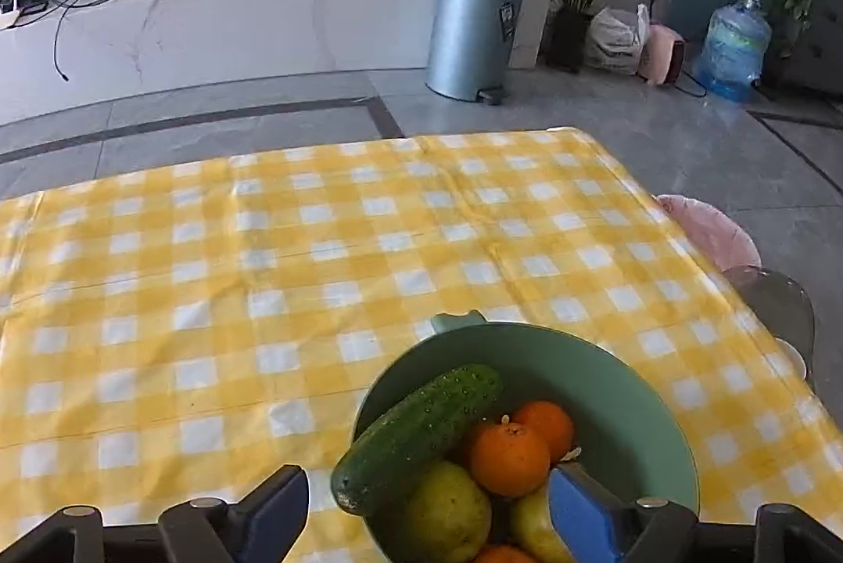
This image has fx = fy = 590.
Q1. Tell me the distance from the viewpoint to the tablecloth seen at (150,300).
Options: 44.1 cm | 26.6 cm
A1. 44.1 cm

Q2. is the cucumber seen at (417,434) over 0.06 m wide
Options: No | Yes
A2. No

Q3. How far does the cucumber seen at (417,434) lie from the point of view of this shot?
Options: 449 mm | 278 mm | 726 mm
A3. 278 mm

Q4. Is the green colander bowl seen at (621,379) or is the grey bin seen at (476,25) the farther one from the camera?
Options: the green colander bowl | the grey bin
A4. the grey bin

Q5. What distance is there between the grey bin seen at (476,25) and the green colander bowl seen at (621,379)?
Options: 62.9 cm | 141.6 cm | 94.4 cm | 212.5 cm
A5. 141.6 cm

